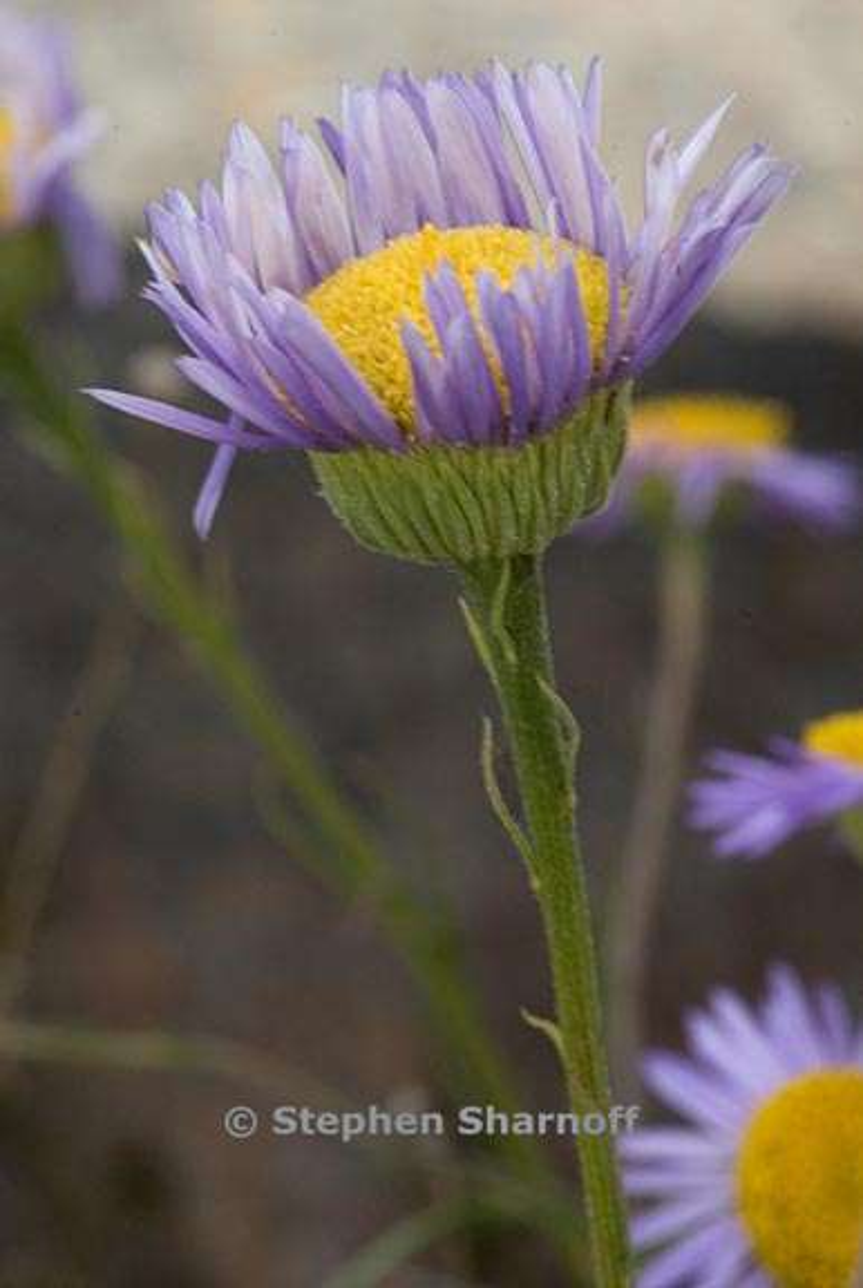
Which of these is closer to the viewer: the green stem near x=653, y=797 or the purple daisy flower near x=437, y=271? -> The purple daisy flower sits closer.
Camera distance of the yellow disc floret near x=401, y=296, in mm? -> Somewhere near 155 mm.
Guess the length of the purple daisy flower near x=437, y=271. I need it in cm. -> I'd put the purple daisy flower near x=437, y=271 at 3.3 cm.
